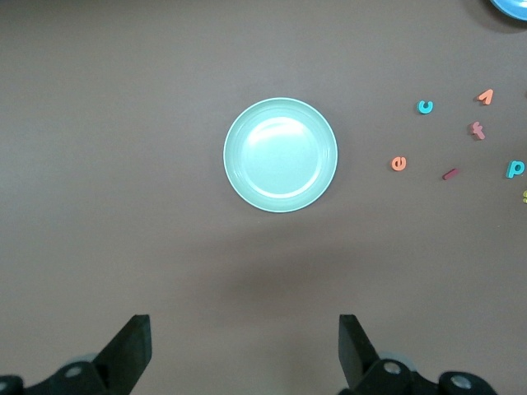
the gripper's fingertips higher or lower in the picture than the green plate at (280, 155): lower
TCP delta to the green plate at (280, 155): 1.4 inches to the right / 4.3 inches up / 16.4 inches forward
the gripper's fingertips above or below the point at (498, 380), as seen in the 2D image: above
